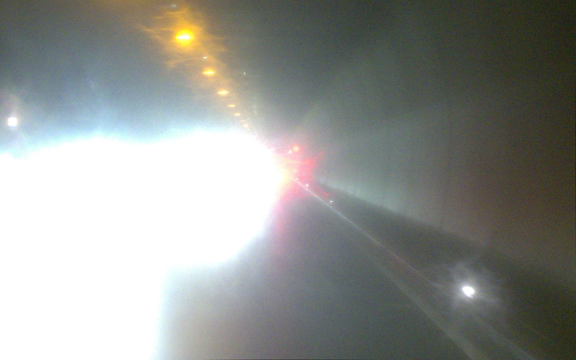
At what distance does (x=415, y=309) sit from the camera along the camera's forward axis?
421 inches

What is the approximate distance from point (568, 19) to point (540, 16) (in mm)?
1052

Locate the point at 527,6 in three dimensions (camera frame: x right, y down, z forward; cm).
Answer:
(303, -212, 1292)

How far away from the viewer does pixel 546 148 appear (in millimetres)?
12933

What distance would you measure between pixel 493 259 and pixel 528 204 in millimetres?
981

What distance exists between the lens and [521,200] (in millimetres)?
13775

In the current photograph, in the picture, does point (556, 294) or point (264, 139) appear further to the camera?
point (264, 139)

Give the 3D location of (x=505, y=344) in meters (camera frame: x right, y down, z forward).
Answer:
(1.73, 1.32, 8.11)

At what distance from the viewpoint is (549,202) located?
12.2 meters

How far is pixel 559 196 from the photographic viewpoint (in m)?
11.7

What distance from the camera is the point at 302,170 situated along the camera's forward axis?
31.0 meters

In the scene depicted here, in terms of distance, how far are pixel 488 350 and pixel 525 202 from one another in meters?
5.35

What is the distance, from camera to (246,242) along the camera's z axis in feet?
101

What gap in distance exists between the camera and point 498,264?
43.2 ft

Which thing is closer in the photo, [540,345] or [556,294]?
[540,345]

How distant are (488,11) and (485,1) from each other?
0.17 metres

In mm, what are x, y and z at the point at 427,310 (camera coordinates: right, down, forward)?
(1433, 1349, 10392)

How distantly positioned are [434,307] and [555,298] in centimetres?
123

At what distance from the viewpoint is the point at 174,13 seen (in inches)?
925

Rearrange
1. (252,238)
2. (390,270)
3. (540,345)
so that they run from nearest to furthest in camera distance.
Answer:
1. (540,345)
2. (390,270)
3. (252,238)

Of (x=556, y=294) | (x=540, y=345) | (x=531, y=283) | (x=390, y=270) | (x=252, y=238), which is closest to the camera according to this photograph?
(x=540, y=345)

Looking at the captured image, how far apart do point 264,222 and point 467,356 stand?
75.2 ft

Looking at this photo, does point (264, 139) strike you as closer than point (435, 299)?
No
